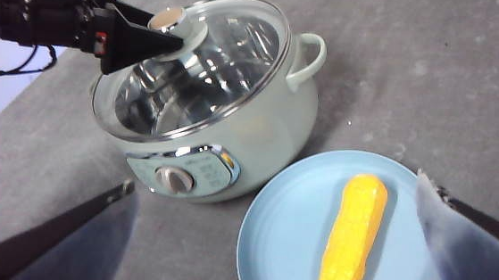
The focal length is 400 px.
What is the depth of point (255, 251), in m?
0.410
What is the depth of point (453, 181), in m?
0.405
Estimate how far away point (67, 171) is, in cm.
60.7
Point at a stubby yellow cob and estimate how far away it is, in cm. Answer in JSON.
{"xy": [365, 195], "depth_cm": 38.0}
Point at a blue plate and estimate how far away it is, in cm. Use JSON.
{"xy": [287, 222], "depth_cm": 42.7}
